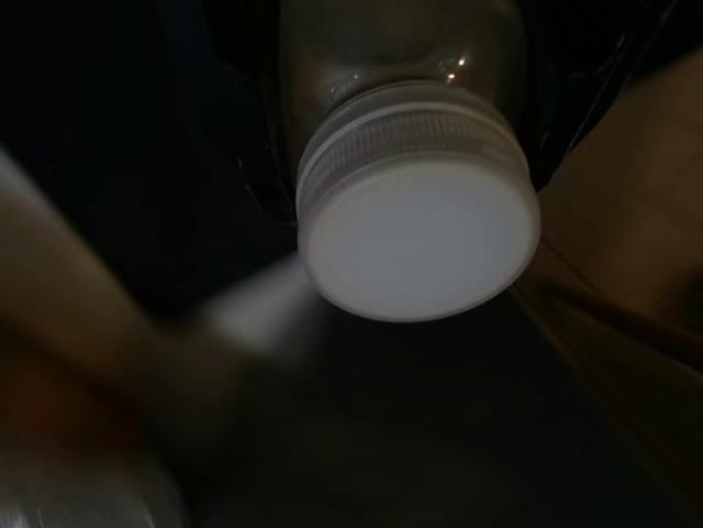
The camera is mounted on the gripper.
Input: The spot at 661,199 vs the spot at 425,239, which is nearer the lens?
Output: the spot at 425,239
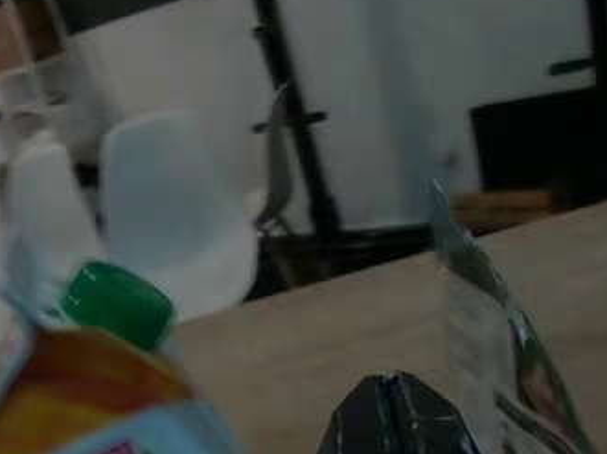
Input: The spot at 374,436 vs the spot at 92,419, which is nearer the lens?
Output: the spot at 374,436
